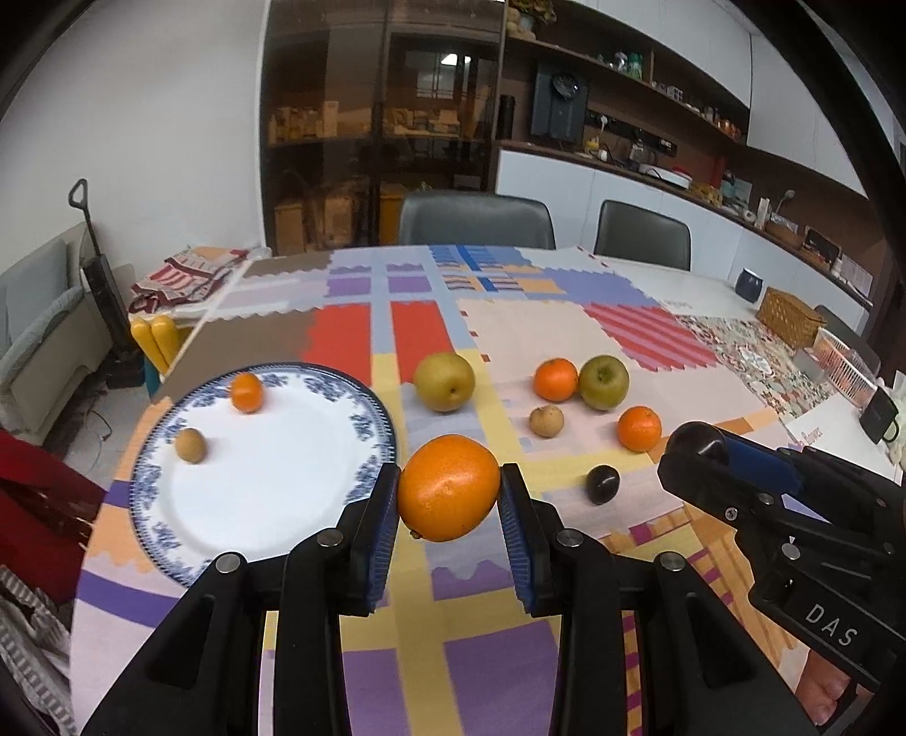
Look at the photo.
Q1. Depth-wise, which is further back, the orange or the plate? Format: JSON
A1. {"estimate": "plate"}

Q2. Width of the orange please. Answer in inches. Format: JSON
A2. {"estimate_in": 1.3}

